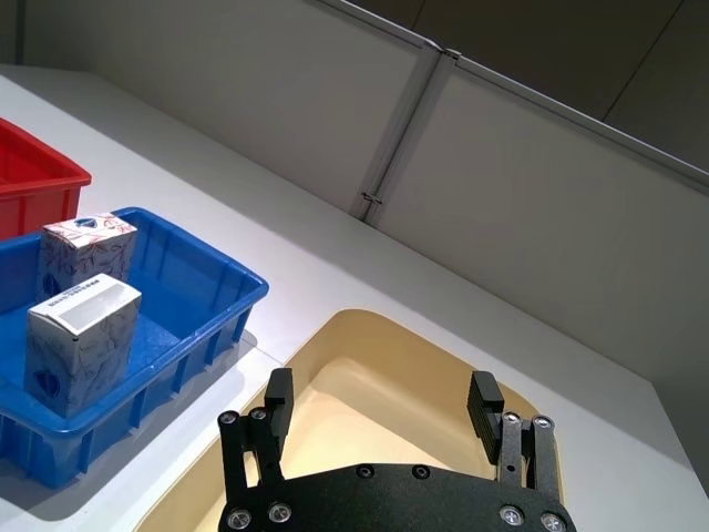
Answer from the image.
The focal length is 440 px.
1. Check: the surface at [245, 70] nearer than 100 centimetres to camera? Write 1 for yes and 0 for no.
1
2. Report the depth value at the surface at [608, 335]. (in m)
0.826 metres.
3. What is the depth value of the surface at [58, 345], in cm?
28.0 centimetres.
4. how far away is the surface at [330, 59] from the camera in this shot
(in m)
0.789 metres.
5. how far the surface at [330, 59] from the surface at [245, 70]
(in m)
0.182 metres.
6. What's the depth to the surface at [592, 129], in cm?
69.0 centimetres.
